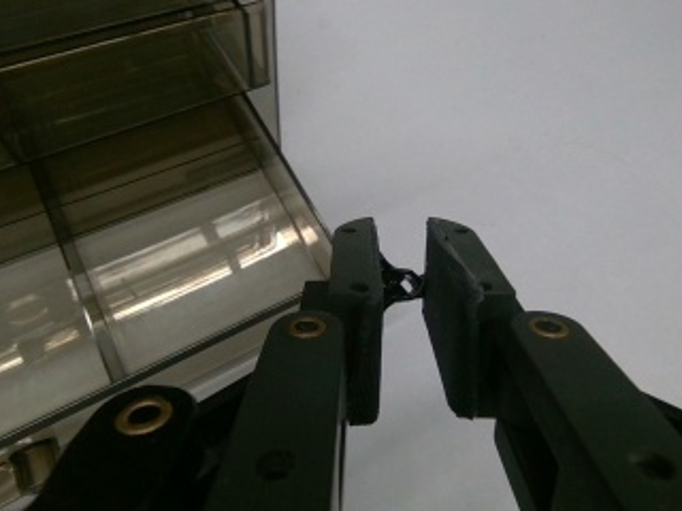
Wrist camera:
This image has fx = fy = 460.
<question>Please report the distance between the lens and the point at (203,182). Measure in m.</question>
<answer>approximately 0.184 meters</answer>
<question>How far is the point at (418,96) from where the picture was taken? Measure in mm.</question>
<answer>approximately 219 millimeters</answer>
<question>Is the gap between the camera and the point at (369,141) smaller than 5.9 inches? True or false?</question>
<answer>false</answer>
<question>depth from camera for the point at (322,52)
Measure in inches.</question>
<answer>approximately 8.9 inches</answer>
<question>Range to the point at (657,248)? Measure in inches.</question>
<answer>approximately 7.6 inches</answer>
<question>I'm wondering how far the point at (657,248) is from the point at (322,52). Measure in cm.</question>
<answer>approximately 17.9 centimeters</answer>
